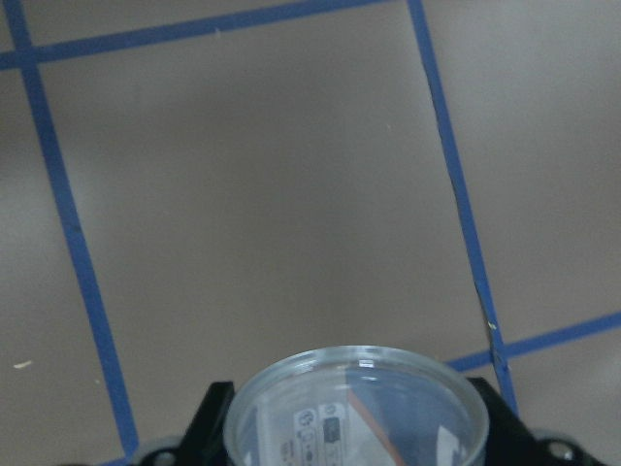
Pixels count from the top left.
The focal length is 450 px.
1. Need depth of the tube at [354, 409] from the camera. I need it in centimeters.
16.4 centimeters
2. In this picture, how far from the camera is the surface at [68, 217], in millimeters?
258 millimeters
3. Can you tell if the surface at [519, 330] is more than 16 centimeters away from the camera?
yes
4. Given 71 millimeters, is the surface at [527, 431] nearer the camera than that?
no
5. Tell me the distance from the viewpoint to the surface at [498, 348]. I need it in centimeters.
30.5 centimeters
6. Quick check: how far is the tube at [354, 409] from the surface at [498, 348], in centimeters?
18.0 centimeters
